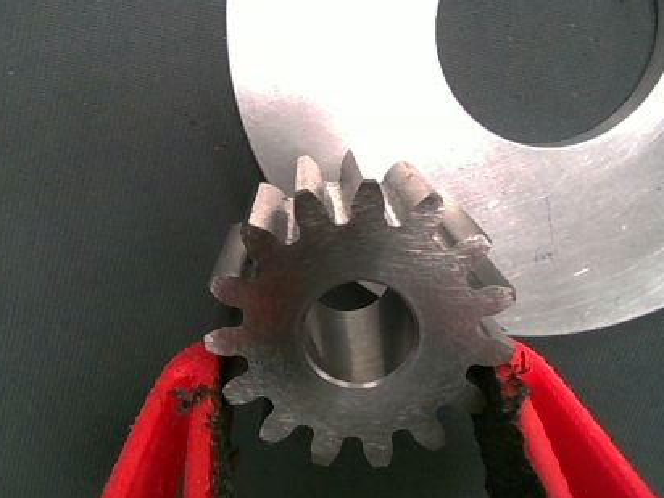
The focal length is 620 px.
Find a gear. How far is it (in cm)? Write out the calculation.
Location: (384, 361)
Opposite edges: (246, 220), (449, 404)
Size in pixels = sqrt((449 - 246)^2 + (404 - 220)^2) = 274 px
Physical size ≈ 3.7 cm
Depth = focal length * physical size / size in pixels = 620 * 3.7 / 274 = 8.4 cm
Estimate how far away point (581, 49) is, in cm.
13.5
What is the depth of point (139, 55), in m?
0.14
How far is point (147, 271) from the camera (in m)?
0.15
